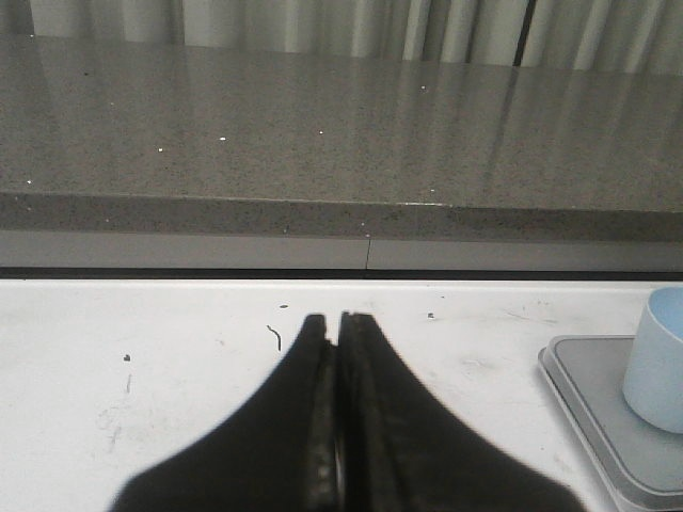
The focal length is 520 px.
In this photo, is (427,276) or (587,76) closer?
(427,276)

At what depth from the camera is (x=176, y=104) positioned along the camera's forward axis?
2.389ft

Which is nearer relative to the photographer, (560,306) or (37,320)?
(37,320)

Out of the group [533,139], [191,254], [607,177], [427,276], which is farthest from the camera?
[533,139]

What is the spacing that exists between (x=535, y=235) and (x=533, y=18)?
711 mm

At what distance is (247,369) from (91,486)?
0.138m

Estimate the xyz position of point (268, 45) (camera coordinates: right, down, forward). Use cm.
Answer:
(-15.1, -38.1, 107.1)

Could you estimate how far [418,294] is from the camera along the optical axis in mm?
551

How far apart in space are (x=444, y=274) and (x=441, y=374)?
148 mm

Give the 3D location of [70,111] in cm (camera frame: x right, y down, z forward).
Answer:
(-34.4, -15.3, 67.0)

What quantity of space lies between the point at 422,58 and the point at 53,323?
89.1 centimetres

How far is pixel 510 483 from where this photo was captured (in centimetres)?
6.1

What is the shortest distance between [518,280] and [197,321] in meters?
0.347

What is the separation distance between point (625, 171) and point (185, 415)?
1.846ft

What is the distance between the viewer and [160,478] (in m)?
0.061

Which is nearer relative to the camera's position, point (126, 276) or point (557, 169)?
point (126, 276)

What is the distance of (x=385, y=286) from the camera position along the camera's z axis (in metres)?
0.560

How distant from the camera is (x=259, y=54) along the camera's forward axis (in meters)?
1.020

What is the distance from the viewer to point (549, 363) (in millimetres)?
433

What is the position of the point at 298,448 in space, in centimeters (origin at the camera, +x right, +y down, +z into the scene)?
(-0.6, 2.8, 6.8)

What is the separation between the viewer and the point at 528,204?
541 millimetres

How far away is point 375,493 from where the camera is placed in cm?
6.5

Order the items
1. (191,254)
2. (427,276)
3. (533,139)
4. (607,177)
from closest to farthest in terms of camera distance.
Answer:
(191,254) < (427,276) < (607,177) < (533,139)
